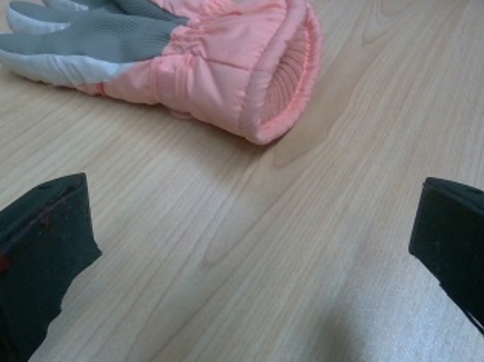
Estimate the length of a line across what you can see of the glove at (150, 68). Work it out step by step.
Real size ≈ 18.3 cm
Endpoints: (8, 68), (318, 68)
Apparent size = 318 - 8 = 310 px
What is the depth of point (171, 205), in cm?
14.8
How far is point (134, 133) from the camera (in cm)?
17.7
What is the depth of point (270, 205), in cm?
14.6
